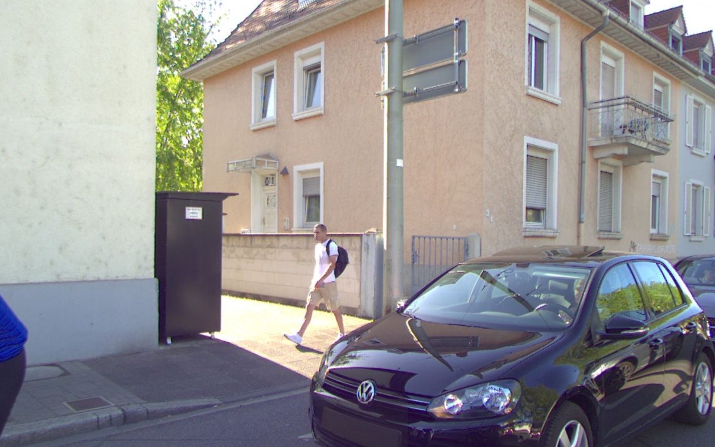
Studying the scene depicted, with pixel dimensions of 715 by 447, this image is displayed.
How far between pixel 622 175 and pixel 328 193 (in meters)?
9.01

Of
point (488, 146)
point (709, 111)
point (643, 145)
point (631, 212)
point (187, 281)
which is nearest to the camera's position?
point (187, 281)

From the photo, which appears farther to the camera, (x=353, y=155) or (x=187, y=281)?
(x=353, y=155)

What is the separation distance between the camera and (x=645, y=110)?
16338 millimetres

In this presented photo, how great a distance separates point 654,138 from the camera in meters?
16.6

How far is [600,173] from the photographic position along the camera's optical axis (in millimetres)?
16719

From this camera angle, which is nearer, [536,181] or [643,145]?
[536,181]

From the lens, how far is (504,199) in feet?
43.0

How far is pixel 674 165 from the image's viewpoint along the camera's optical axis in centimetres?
2124

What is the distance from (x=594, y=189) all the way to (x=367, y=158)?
6491 millimetres

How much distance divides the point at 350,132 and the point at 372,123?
0.75 meters

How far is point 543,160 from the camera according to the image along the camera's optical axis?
14.8 metres

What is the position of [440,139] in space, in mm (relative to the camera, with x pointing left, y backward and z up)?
(-1867, -13323, 1848)

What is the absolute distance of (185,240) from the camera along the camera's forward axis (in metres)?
7.26

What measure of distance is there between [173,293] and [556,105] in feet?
36.8

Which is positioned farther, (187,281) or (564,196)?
(564,196)

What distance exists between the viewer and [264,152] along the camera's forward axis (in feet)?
57.8

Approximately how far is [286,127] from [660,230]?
12.7 m

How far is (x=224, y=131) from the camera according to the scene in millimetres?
19666

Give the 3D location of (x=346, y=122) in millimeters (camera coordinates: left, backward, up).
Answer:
(323, -15394, 2627)

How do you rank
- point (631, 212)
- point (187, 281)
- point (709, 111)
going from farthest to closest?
point (709, 111), point (631, 212), point (187, 281)

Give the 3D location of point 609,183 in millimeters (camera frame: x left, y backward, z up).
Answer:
(-7403, -17728, 1134)

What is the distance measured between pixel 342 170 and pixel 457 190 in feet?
12.2
